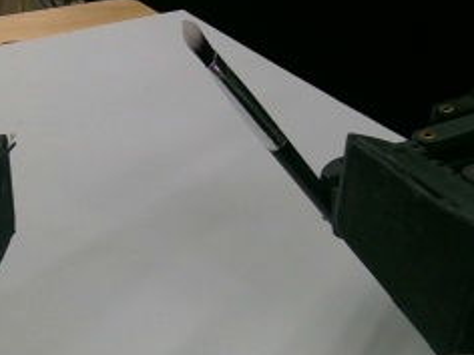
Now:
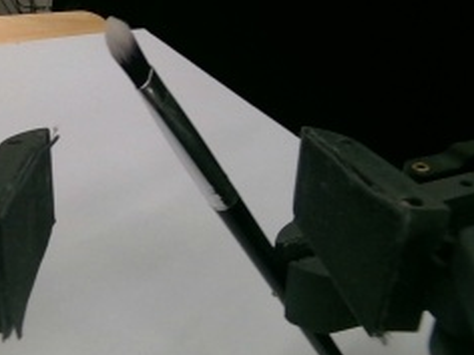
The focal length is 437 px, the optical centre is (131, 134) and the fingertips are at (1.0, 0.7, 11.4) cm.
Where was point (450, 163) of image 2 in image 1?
[472, 102]
